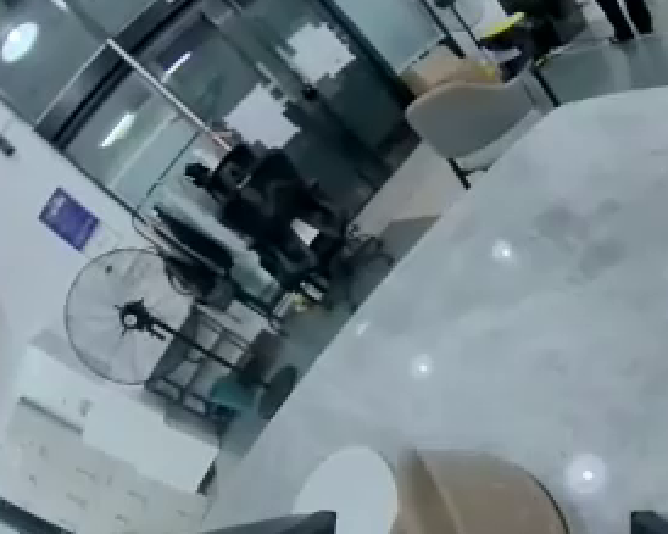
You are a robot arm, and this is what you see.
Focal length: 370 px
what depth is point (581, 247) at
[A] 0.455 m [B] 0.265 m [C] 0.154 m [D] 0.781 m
[B]
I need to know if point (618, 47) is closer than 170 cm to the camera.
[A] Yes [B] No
[B]
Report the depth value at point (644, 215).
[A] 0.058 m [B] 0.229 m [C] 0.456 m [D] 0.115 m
[B]
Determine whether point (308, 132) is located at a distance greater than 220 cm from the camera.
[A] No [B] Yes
[B]
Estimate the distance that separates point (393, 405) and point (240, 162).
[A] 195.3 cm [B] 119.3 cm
[A]
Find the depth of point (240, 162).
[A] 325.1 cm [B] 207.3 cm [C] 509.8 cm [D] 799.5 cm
[B]
